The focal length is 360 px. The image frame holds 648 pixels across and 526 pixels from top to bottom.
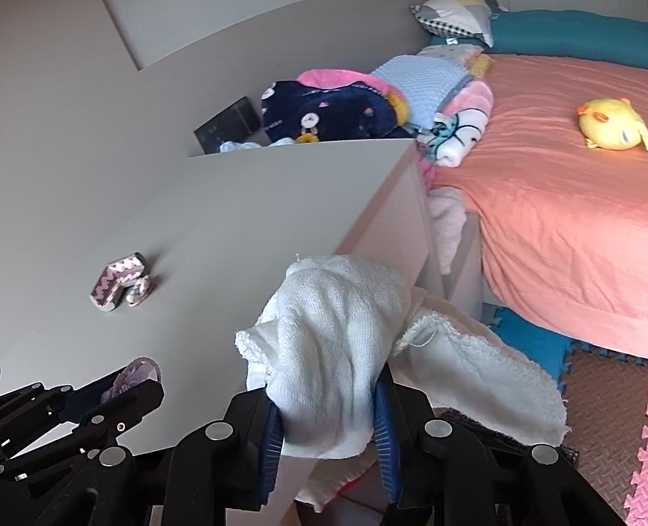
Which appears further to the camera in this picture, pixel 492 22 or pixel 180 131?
pixel 492 22

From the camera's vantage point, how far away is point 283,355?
98mm

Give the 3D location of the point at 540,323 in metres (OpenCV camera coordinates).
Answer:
(0.574, 0.157, 0.811)

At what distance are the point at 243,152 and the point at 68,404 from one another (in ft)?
1.617

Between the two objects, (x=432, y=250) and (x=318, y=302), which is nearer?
(x=318, y=302)

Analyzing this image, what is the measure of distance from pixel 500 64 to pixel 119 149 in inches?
60.30

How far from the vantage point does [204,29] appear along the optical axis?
64.0 cm

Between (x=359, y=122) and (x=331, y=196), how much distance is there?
0.320 meters

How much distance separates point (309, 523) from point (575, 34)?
218.3 centimetres

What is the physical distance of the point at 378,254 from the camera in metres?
0.367

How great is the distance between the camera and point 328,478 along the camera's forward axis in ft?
2.243

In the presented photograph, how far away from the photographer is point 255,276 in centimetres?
31.2

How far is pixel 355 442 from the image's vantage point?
10.3cm

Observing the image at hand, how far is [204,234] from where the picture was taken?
407mm

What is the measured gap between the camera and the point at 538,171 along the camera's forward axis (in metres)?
0.701

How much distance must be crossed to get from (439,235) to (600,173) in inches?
17.66

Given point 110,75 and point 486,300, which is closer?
point 110,75

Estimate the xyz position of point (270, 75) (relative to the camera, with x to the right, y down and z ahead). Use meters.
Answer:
(-0.137, -0.482, 0.821)

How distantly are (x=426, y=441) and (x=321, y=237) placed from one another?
258mm

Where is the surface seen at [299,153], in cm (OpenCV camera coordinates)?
(-3.3, -15.1, 47.7)

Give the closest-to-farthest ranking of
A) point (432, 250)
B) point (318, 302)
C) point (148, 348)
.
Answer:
point (318, 302) < point (148, 348) < point (432, 250)

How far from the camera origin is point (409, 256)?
436mm

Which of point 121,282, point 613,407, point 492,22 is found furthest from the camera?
point 492,22
